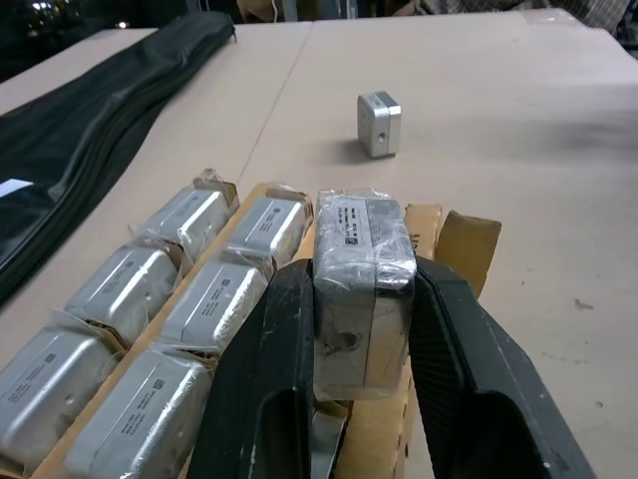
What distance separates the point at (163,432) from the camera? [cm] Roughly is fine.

approximately 11 centimetres

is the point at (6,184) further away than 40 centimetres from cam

nope

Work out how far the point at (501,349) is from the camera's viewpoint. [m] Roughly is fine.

approximately 0.06 metres

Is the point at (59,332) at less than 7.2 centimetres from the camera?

nope

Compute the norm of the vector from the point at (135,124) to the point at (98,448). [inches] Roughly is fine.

approximately 12 inches

